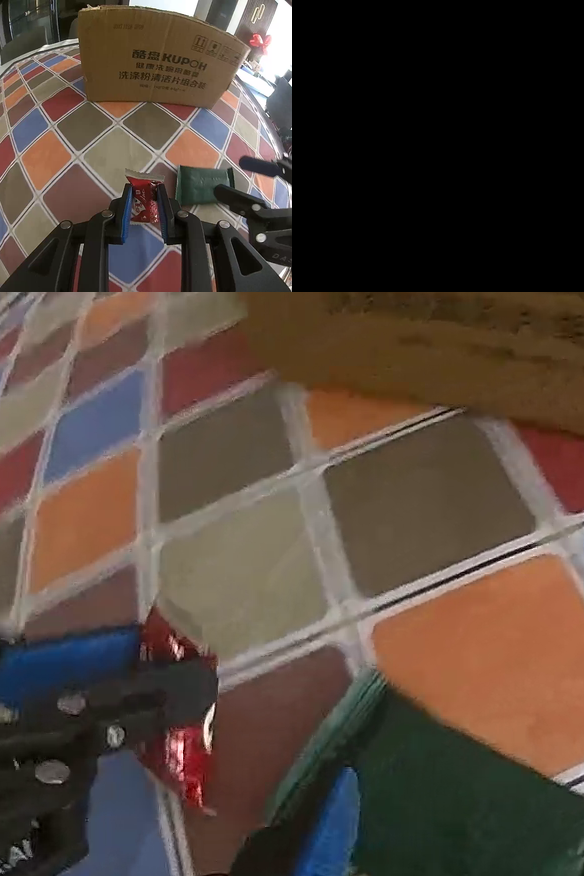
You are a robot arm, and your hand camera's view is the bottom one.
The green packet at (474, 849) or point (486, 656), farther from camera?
Point (486, 656).

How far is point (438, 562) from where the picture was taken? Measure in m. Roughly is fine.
0.20 m.

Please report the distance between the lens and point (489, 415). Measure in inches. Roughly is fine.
9 in.

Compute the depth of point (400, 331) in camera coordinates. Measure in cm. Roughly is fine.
21 cm.

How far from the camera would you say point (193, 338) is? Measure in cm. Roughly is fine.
35 cm.

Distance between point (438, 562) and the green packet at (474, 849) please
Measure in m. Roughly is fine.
0.10 m.

